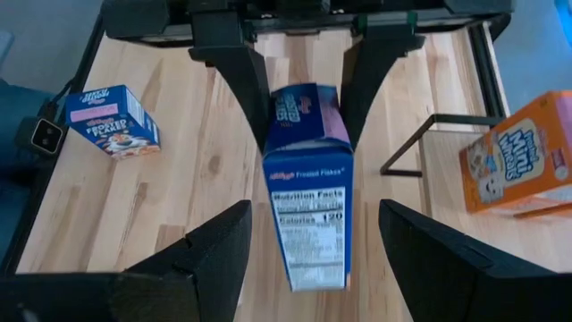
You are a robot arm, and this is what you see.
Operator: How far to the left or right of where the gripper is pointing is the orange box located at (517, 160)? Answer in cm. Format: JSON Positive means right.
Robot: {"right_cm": 17.9}
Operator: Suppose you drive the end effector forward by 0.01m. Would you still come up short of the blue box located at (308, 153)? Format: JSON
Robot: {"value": true}
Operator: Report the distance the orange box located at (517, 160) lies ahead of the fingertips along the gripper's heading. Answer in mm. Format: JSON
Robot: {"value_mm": 130}
